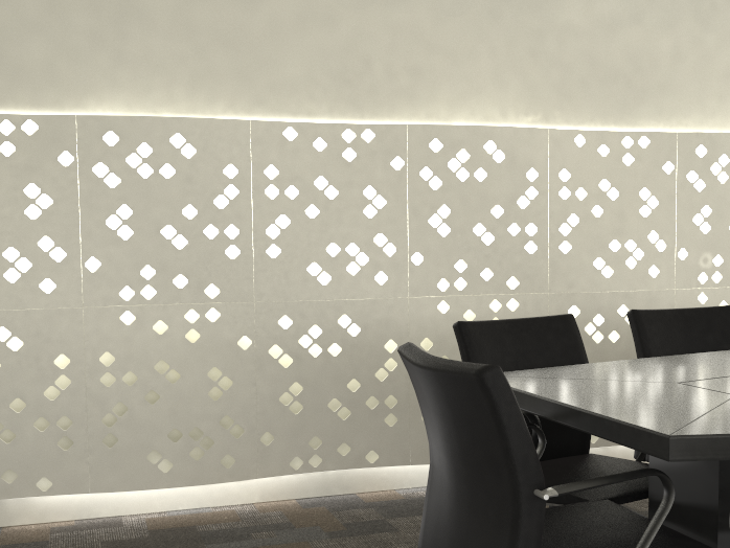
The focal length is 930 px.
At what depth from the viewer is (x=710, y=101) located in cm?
400

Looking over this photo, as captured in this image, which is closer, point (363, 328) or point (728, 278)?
point (363, 328)

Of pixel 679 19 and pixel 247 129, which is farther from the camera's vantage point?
pixel 679 19

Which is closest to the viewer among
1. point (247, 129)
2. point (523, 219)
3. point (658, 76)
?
point (247, 129)

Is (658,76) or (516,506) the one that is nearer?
(516,506)

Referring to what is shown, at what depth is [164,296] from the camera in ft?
10.8

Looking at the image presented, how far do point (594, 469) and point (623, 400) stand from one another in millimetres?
626

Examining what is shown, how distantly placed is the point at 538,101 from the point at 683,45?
73 cm

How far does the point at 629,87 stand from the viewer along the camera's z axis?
3.88 meters

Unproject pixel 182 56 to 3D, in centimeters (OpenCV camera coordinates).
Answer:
(-65, -77, 332)

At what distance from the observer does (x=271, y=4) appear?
3.42m

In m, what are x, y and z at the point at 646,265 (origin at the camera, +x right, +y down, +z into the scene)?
(1.16, -0.04, 3.84)

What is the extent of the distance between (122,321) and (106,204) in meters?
0.42

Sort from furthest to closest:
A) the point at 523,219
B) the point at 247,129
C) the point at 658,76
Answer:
the point at 658,76, the point at 523,219, the point at 247,129

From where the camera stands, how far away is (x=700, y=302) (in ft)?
13.0

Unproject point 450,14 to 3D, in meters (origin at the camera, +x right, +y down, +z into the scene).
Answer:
(0.33, -1.00, 3.63)

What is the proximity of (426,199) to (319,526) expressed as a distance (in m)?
1.28

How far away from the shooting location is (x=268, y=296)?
133 inches

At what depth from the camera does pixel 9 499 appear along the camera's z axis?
3175 millimetres

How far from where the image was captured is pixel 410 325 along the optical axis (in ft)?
11.6

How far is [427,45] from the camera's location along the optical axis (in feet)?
11.8

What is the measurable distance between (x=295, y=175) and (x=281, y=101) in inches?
10.9

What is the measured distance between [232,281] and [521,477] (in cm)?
199
